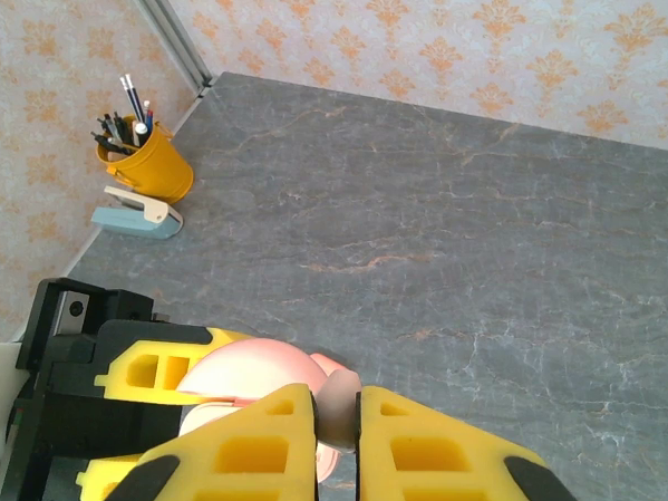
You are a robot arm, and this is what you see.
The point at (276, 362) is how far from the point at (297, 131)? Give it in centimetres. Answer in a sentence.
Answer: The straight-line distance between the point at (297, 131) and the point at (276, 362) is 63.6 cm.
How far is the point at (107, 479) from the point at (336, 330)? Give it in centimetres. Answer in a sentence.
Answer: Measured point to point, the point at (107, 479) and the point at (336, 330) are 41.0 cm apart.
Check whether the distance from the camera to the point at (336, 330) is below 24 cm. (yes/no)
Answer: no
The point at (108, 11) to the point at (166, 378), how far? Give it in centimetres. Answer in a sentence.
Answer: A string stretched from the point at (108, 11) to the point at (166, 378) would measure 76.5 cm.
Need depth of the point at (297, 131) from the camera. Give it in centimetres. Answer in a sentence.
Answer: The point at (297, 131) lies at roughly 71.8 cm from the camera.
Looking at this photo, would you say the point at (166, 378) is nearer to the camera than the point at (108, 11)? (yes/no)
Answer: yes
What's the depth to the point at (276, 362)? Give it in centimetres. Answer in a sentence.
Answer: The image puts the point at (276, 362) at a depth of 12.6 cm.
